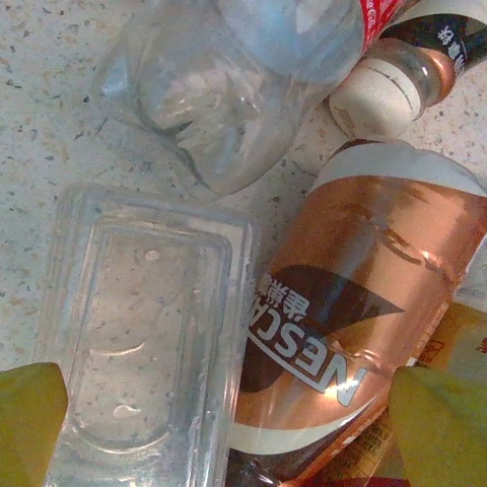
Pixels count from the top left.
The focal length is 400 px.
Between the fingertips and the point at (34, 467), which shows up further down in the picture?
the point at (34, 467)
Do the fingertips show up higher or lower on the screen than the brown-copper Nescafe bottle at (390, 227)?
lower
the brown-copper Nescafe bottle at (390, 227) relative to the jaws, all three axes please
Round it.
2 inches to the right / 1 inch up / 1 inch forward
